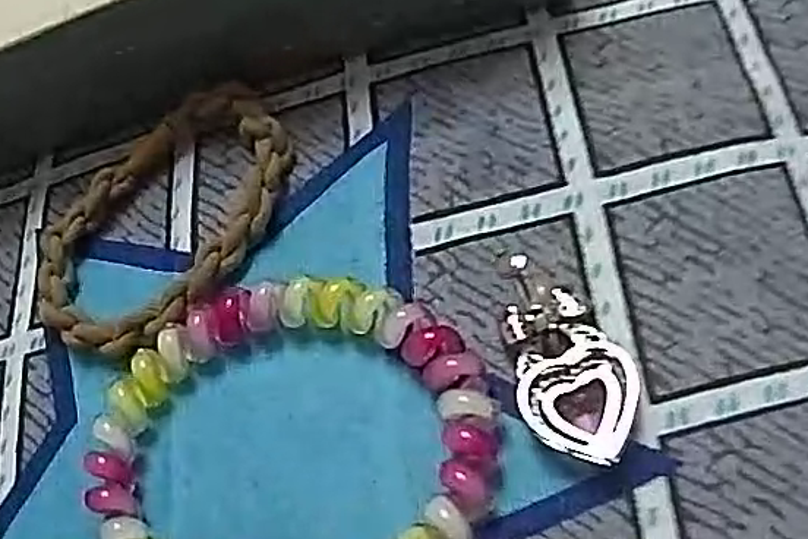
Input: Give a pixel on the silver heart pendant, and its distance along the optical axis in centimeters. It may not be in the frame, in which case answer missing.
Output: (574, 384), 13.9 cm
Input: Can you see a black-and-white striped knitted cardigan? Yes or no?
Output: no
